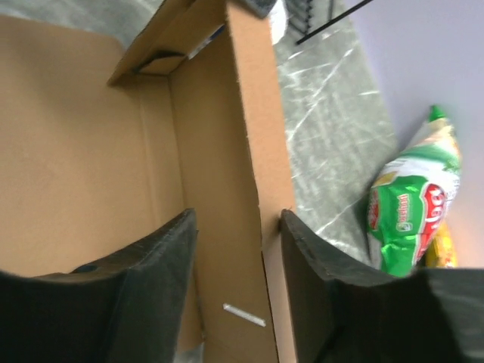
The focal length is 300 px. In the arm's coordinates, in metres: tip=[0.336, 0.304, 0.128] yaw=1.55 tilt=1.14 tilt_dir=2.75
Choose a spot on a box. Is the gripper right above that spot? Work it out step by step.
Box: pixel (113, 147)
Going straight down, the gripper lands at: (152, 217)
Error right in the image ≈ -0.034 m
Error up in the image ≈ 0.053 m
Image right, in the arm's axes = (cos(yaw), sin(yaw)) = (cos(1.55), sin(1.55)) = (0.021, 1.000)
Image up, in the arm's axes = (-sin(yaw), cos(yaw)) = (-1.000, 0.021)
Move = error right · image right + error up · image up = -0.034 · (0.021, 1.000) + 0.053 · (-1.000, 0.021) = (-0.054, -0.033) m
Goal = tip + move = (0.336, 0.304) + (-0.054, -0.033) = (0.282, 0.271) m
Length of the move = √((-0.054)² + (-0.033)²) = 0.063 m
Lined up (within 0.02 m)? 0.063 ≥ 0.02, so no
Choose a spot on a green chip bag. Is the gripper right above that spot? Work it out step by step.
Green chip bag: pixel (412, 193)
Going straight down, the gripper lands at: (152, 217)
Error right in the image ≈ 0.281 m
Error up in the image ≈ 0.029 m
Image right, in the arm's axes = (cos(yaw), sin(yaw)) = (cos(1.55), sin(1.55)) = (0.021, 1.000)
Image up, in the arm's axes = (-sin(yaw), cos(yaw)) = (-1.000, 0.021)
Move = error right · image right + error up · image up = 0.281 · (0.021, 1.000) + 0.029 · (-1.000, 0.021) = (-0.023, 0.282) m
Goal = tip + move = (0.336, 0.304) + (-0.023, 0.282) = (0.313, 0.586) m
Length of the move = √((-0.023)² + 0.282²) = 0.283 m
Lined up (within 0.02 m)? 0.283 ≥ 0.02, so no
